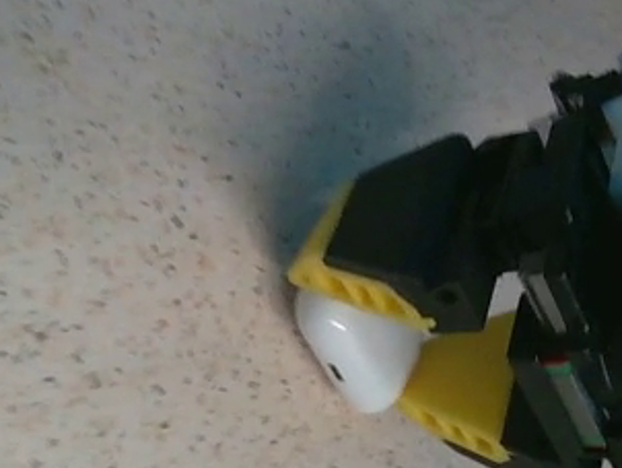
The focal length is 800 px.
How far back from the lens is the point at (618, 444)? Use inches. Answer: 9.2
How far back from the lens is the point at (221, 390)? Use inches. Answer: 10.1
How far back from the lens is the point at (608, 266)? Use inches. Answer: 8.6
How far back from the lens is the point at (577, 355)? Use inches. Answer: 8.4
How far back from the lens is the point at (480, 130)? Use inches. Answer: 15.9
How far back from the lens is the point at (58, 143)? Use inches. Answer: 8.8
